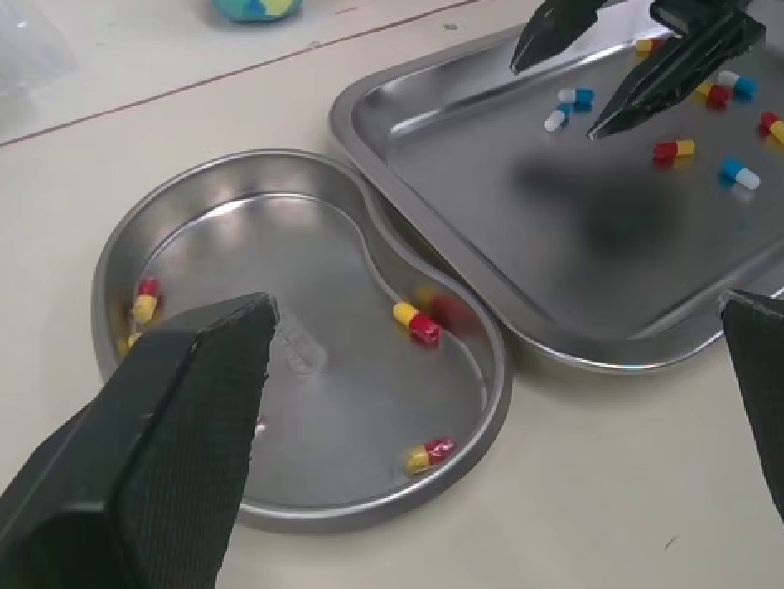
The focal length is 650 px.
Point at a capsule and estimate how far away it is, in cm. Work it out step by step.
Pixel: (416, 321)
Edges: (398, 303), (438, 343)
Size in the image = sqrt((438 - 398)^2 + (343 - 303)^2) = 57 px
Real size ≈ 2.2 cm
Distance = focal length * real size / size in the image = 650 * 2.2 / 57 = 25.1 cm
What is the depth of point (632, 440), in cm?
20.9
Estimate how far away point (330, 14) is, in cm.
42.7
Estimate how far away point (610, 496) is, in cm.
19.6
